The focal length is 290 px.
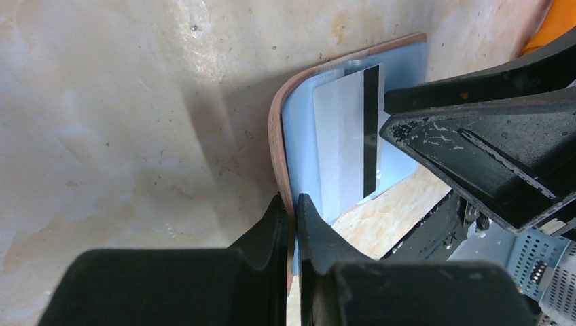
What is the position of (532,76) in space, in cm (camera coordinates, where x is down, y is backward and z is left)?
(-4.6, -15.2, -12.6)

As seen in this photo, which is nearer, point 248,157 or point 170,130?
point 170,130

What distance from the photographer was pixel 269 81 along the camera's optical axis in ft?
0.437

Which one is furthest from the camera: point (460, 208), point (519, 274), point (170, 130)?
point (519, 274)

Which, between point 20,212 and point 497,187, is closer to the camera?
point 20,212

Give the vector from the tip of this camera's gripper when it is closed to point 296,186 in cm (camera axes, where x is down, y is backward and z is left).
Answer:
(-0.7, -0.1, -0.2)

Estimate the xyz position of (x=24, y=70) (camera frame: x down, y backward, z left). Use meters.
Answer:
(-0.026, -0.082, 0.076)

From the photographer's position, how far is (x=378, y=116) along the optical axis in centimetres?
17.9

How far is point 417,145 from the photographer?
0.145 m

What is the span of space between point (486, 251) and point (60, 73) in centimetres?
64.1

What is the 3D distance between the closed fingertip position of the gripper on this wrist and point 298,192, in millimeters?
6

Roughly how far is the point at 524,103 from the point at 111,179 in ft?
0.547

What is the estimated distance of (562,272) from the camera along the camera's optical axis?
61.1 cm

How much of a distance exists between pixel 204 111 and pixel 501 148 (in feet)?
0.440

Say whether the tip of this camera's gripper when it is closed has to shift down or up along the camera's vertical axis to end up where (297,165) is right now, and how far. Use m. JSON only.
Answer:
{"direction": "up", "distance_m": 0.018}

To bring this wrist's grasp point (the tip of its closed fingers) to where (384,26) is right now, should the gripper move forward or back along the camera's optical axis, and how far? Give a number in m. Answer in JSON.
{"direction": "forward", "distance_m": 0.019}

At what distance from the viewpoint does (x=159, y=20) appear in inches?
3.87

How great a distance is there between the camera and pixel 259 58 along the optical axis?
4.97 inches

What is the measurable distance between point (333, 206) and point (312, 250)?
0.345 ft

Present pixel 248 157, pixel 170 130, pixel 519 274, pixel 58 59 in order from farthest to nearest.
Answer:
1. pixel 519 274
2. pixel 248 157
3. pixel 170 130
4. pixel 58 59

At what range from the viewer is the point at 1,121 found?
0.082 m

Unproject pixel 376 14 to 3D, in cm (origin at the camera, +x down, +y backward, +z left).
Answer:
(-8.2, -16.1, -4.6)

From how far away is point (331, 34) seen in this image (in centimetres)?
14.6

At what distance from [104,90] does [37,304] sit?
81 millimetres

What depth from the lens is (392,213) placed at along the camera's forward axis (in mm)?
256

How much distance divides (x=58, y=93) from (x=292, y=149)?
91 mm

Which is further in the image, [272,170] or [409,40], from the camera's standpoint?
[409,40]
